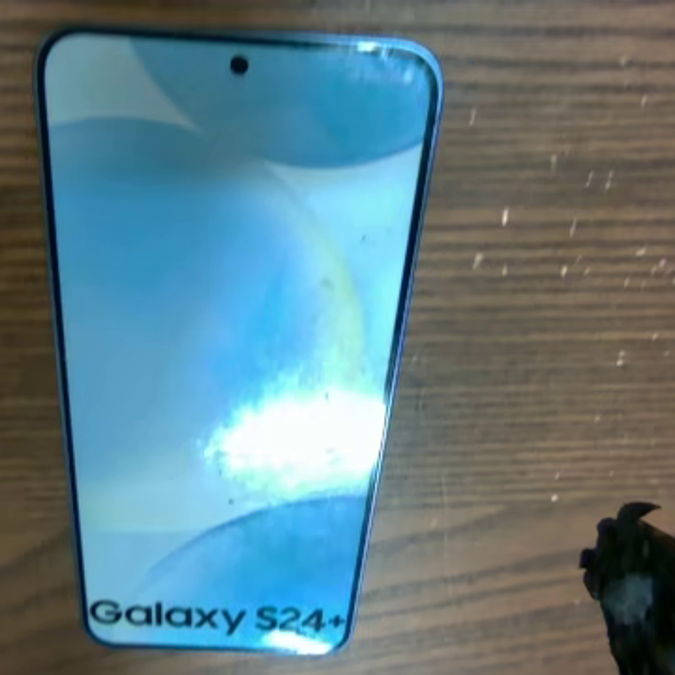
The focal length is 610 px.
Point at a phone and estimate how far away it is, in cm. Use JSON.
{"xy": [240, 143], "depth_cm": 11.4}
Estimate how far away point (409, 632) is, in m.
0.184
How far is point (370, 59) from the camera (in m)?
0.109
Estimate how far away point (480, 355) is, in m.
0.145
